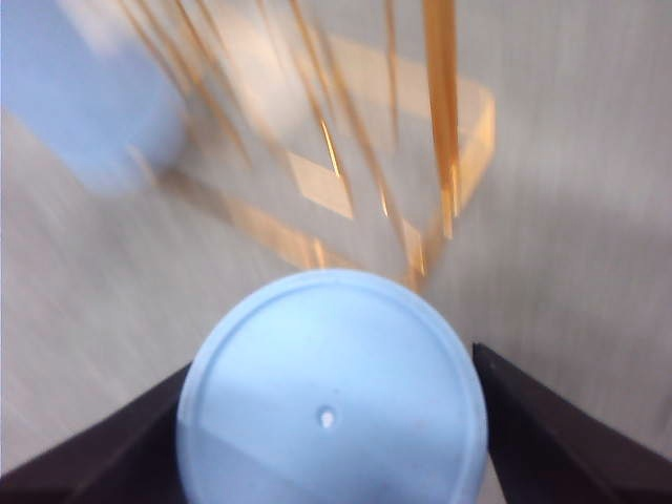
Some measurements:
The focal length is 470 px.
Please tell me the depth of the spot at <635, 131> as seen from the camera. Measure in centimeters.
28 centimeters
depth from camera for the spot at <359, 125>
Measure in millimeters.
321 millimeters
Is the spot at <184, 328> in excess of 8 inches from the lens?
yes
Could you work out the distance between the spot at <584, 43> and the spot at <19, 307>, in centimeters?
41 centimeters
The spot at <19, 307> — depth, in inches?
13 inches
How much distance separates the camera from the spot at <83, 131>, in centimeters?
24 centimeters
